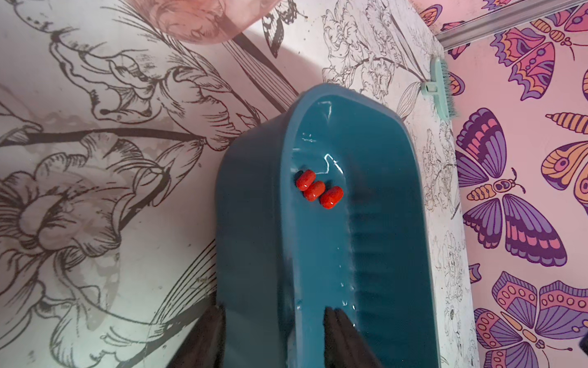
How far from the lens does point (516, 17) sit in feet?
1.930

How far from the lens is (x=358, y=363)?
0.073m

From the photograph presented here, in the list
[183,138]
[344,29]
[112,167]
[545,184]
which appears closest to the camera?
[112,167]

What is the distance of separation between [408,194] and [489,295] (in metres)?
0.603

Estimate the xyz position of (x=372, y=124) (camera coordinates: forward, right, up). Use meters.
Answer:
(0.189, 0.052, 0.038)

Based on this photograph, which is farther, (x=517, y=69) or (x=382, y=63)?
(x=517, y=69)

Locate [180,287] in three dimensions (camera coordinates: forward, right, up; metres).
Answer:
(0.138, -0.057, -0.048)

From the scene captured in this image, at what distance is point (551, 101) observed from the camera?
0.577m

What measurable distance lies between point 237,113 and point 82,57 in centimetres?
8.4

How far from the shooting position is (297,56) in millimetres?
226

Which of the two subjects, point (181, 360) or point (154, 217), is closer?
point (181, 360)

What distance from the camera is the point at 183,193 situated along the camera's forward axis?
142 mm

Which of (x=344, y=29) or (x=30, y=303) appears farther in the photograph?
(x=344, y=29)

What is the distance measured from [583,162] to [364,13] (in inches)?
20.92

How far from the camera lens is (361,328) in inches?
9.20

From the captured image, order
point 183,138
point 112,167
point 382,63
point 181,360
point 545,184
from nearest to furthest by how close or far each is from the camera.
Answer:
1. point 181,360
2. point 112,167
3. point 183,138
4. point 382,63
5. point 545,184

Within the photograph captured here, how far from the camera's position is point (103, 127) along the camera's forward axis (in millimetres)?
115

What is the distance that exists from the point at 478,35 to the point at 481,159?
262mm

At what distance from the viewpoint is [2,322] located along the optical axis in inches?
3.54

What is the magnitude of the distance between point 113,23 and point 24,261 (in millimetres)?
100

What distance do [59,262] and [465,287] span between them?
0.688m

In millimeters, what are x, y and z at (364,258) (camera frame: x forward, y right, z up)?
(238, 57, -57)

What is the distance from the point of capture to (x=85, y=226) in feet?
0.358
